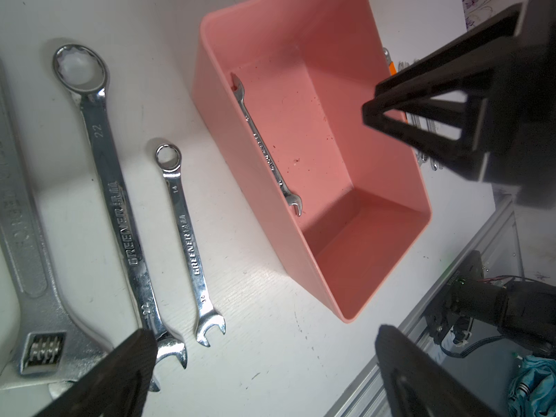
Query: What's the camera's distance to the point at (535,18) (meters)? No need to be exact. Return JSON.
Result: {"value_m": 0.11}
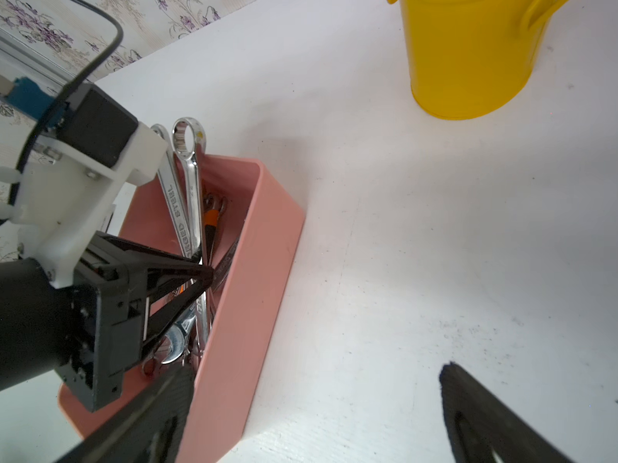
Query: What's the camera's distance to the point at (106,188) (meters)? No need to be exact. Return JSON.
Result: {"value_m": 0.15}
